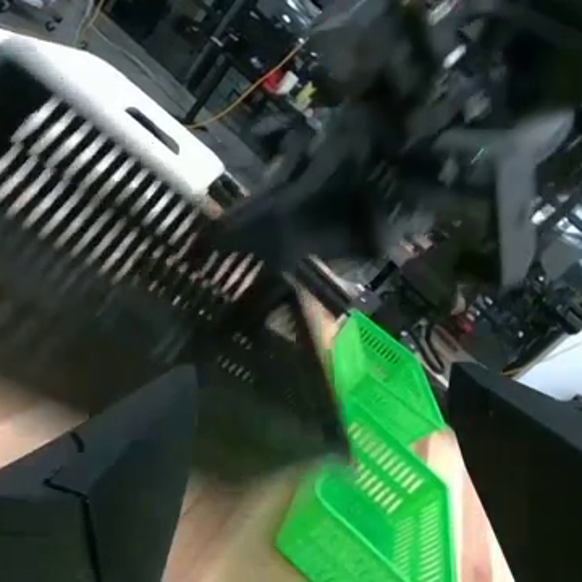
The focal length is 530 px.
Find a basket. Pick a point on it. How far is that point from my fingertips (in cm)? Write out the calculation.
Where the fingertips would meet: at (323, 387), depth ≈ 11.0 cm
Basket: at (375, 388), depth ≈ 52.9 cm
Forward = object depth − fingertip depth = 52.9 − 11.0 = 41.9 cm
Right of the fingertips ≈ 9.2 cm
Down from the fingertips ≈ 7.5 cm
Total distance = √(forward² + right² + down²) = √(41.9² + 9.2² + 7.5²) = 43.5 cm
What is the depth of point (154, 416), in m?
0.08
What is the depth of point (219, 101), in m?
3.48
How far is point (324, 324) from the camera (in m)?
0.70
